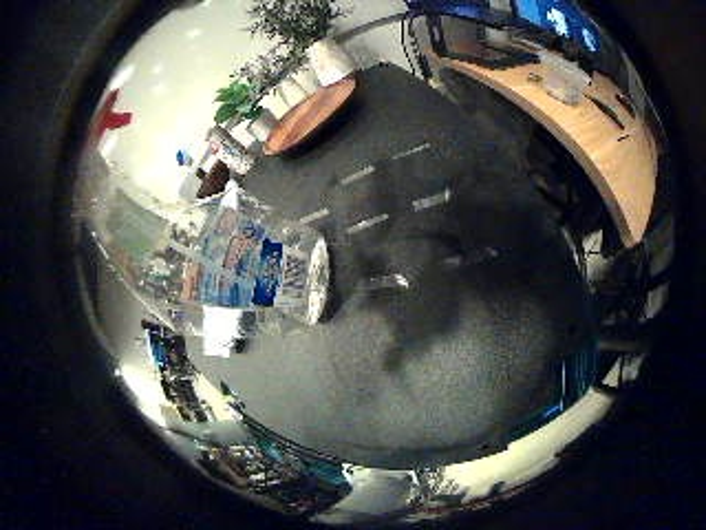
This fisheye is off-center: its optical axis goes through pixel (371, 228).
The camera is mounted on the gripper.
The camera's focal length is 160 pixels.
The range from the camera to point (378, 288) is 14.2cm.
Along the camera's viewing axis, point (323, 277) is 15.0cm out.
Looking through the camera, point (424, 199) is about 15.9cm away.
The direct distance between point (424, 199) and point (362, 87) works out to 39.6cm.
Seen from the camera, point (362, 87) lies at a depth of 35.4cm.
